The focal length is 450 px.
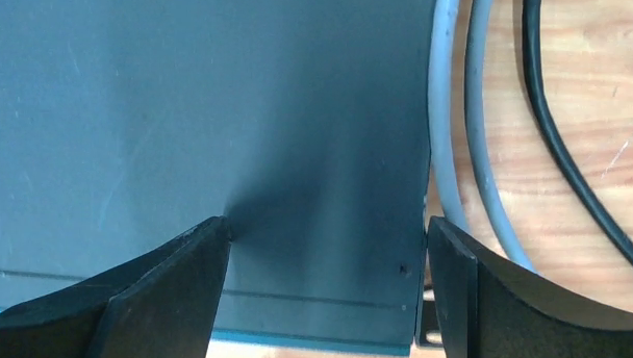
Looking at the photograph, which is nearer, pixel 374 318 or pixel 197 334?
pixel 197 334

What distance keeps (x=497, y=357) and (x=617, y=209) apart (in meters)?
0.133

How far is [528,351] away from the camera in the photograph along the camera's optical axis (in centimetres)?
6.6

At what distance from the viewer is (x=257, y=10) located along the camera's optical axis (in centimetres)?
13.9

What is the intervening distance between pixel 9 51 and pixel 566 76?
0.198 metres

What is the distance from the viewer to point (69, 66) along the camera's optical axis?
14.9 centimetres

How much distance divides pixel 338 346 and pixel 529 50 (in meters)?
0.130

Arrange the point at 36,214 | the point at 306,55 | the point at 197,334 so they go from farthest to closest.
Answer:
1. the point at 36,214
2. the point at 306,55
3. the point at 197,334

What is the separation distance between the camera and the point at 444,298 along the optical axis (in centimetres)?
12.1

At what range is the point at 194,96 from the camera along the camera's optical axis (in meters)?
0.147

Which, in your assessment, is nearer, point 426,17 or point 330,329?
point 426,17

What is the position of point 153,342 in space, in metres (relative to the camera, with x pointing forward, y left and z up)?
(0.094, 0.033, -0.033)

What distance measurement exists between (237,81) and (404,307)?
0.094 meters

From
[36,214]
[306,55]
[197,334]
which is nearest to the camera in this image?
[197,334]

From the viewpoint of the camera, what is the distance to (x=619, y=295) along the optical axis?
18.4 centimetres

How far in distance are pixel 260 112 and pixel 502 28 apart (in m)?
0.099

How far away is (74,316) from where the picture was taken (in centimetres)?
7.0

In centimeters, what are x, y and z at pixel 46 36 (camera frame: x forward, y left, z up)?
(14.7, 8.6, 4.6)

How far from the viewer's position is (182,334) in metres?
0.110

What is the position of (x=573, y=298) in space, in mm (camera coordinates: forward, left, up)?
(79, -47, -22)

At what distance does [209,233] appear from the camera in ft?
0.428

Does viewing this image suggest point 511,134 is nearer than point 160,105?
No

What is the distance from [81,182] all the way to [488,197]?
15.0cm
